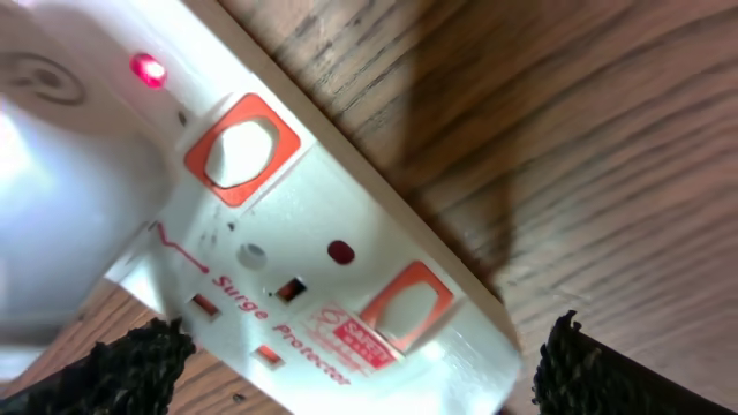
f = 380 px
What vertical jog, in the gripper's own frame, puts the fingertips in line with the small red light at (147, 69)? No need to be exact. up by 7 cm
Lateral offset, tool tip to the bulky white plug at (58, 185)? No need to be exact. left by 4 cm
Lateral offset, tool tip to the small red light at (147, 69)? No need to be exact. left by 4 cm
